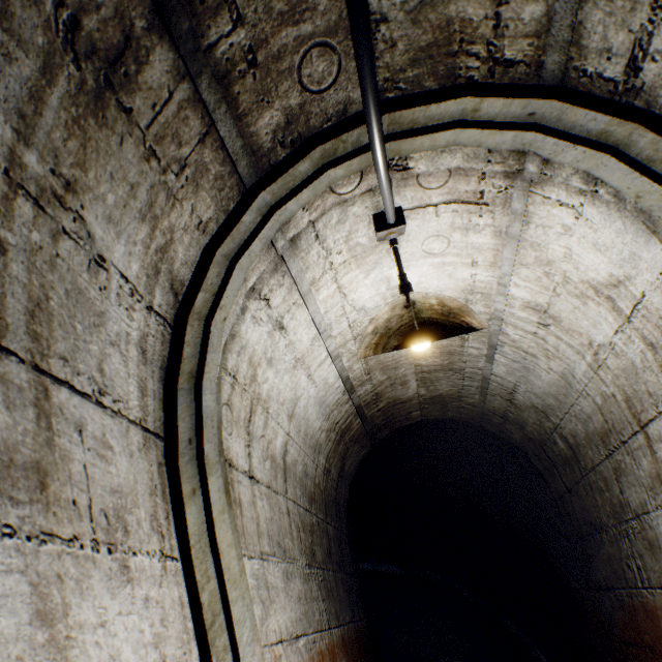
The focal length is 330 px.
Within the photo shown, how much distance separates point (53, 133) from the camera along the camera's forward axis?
2.15 feet

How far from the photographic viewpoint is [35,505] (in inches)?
24.0

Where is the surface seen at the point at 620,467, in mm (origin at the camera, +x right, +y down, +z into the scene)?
(1461, 687, 1673)

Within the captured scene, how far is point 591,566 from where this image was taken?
7.50 feet

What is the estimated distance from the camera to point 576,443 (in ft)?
6.43

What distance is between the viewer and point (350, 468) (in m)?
2.67

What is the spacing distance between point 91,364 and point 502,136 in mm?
1235

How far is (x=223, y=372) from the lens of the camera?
123cm

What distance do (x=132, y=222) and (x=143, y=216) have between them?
0.10 ft

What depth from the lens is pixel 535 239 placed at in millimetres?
1251

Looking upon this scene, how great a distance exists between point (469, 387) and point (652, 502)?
3.27ft

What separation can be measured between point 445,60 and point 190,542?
1.47 meters

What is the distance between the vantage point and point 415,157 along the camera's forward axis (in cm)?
106

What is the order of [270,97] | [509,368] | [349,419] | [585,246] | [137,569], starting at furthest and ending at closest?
[349,419] > [509,368] > [585,246] > [270,97] > [137,569]

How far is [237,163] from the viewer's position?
0.92m

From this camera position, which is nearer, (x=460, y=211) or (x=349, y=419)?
(x=460, y=211)

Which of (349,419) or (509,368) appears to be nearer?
(509,368)

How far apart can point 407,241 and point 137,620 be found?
4.62 ft

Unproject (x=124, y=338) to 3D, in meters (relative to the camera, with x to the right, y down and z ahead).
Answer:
(-0.53, 0.02, 0.85)

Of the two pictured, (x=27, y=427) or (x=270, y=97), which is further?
(x=270, y=97)

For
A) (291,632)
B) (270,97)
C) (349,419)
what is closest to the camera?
(270,97)

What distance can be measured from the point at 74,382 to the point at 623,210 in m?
1.57

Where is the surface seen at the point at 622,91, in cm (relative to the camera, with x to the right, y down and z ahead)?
(72, -59, 82)
